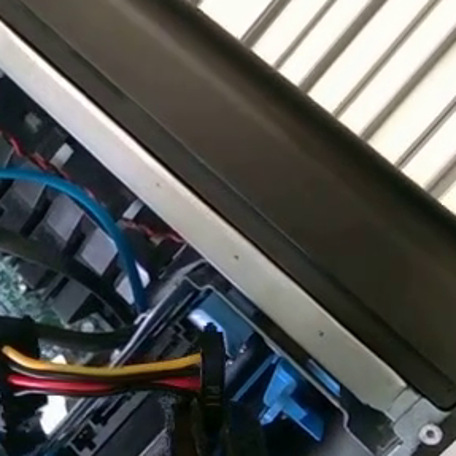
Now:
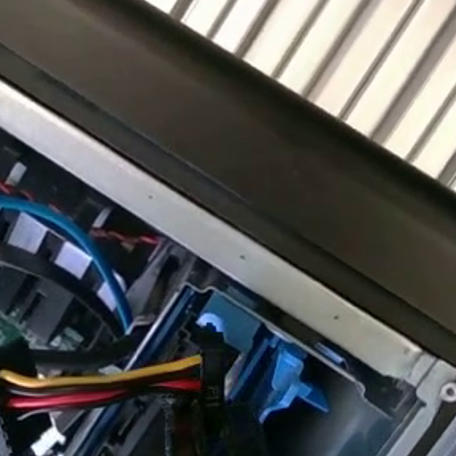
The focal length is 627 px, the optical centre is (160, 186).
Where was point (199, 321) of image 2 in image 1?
[193, 318]
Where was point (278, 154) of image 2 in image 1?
[288, 162]
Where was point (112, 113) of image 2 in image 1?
[135, 101]
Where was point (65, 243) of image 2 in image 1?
[97, 229]
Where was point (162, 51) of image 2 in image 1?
[192, 49]
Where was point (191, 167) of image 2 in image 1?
[201, 163]
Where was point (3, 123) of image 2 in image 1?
[38, 98]
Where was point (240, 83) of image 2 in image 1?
[263, 88]
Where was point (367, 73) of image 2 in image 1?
[442, 113]
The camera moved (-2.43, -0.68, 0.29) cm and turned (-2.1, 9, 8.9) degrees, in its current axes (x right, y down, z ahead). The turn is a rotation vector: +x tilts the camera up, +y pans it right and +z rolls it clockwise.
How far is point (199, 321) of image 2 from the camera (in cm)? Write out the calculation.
In image 1: (193, 318)
Lens distortion: small
With the camera's turn undone = (193, 318) rotated by (2.1, -9, -8.9) degrees = (113, 295)
Disparity in x = 113 - 199 = -86 px
Pixels from centre = 113 - 160 = -47 px
Depth = (focal length · move right - pixels from centre · move ahead) / disparity = (627 · (-2.43) - (-47) · 0.29) / (-86) = (-1523.61 - (-13.63)) / (-86) = -1509.98 / (-86) = 17.6 cm
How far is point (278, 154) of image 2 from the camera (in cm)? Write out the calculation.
In image 1: (288, 162)
Lens distortion: small
With the camera's turn undone = (288, 162) rotated by (2.1, -9, -8.9) degrees = (181, 128)
Disparity in x = 181 - 278 = -97 px
Pixels from centre = 181 - 160 = 21 px
Depth = (focal length · move right - pixels from centre · move ahead) / disparity = (627 · (-2.43) - 21 · 0.29) / (-97) = (-1523.61 - 6.09) / (-97) = -1529.7 / (-97) = 15.8 cm
